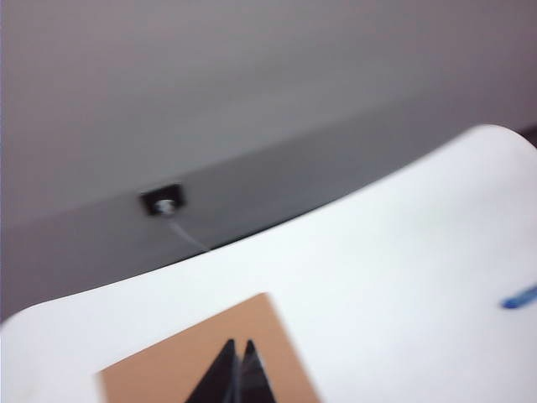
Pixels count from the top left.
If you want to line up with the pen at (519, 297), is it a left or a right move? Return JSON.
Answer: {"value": "right"}
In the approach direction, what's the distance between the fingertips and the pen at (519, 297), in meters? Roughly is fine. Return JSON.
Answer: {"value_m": 0.26}
